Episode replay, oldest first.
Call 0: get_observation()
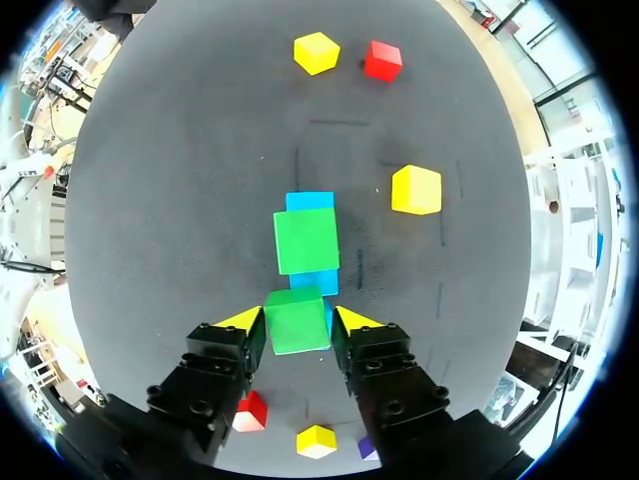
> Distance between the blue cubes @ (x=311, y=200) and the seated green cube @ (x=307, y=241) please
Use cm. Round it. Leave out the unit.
4
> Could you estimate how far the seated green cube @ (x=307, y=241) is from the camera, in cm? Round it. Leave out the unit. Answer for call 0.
10
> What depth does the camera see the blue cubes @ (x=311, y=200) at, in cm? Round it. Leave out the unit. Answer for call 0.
13
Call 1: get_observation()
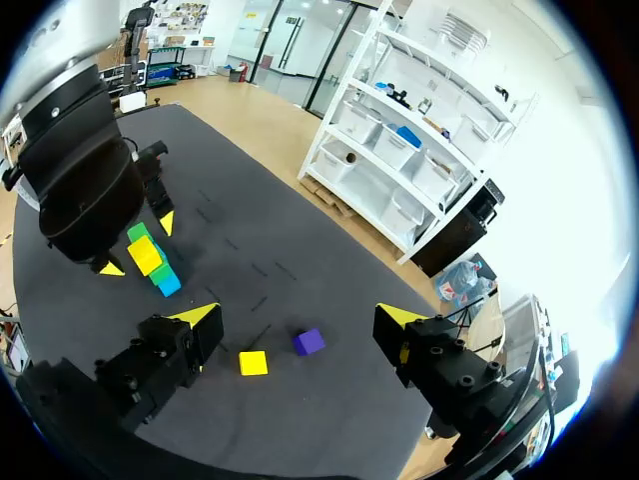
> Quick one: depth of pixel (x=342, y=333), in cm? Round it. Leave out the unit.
31
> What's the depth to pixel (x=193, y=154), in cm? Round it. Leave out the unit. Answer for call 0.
15
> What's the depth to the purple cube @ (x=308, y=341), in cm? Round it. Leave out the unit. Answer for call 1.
26
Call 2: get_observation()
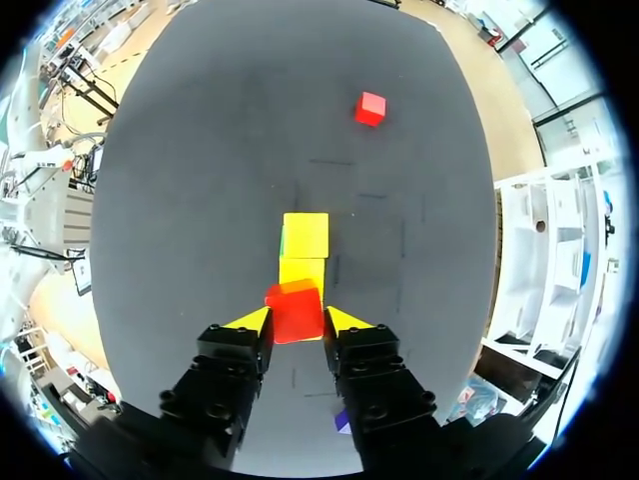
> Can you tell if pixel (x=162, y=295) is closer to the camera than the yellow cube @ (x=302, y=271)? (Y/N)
N
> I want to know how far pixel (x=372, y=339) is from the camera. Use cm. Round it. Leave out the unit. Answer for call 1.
32
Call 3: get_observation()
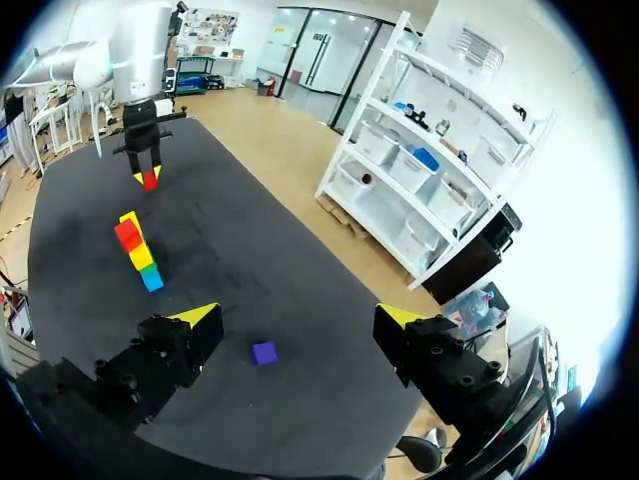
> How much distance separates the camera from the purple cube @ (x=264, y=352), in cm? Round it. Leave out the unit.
26
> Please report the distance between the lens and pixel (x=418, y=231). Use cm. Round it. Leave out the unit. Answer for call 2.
24
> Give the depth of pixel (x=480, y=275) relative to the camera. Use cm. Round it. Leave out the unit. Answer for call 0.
17
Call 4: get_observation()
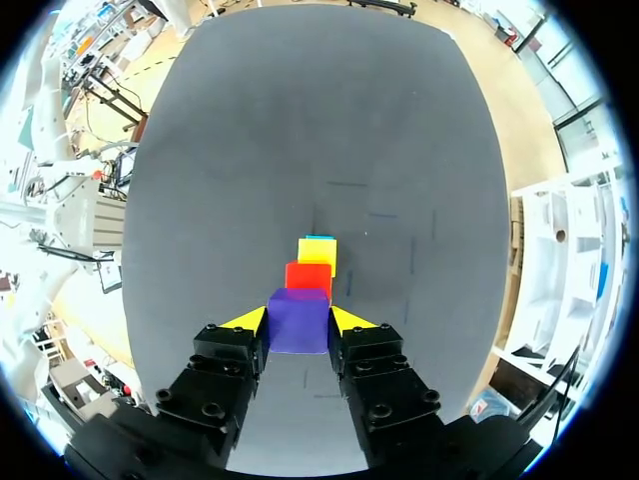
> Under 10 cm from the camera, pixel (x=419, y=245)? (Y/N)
N
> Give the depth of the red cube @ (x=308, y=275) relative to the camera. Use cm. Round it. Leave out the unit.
13
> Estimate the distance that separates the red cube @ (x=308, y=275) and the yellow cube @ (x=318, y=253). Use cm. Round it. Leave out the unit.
3
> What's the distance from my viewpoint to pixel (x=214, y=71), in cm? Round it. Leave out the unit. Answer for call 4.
28
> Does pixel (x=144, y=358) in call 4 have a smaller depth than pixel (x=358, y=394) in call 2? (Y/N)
N
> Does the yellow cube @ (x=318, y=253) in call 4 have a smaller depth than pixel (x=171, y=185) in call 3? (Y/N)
Y
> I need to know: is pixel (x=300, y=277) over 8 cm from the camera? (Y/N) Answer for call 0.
Y
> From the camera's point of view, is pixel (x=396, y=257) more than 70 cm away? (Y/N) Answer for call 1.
Y
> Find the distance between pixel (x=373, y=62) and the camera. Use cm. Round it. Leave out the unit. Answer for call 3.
214
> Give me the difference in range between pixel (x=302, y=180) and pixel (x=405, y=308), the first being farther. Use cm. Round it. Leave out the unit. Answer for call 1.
135
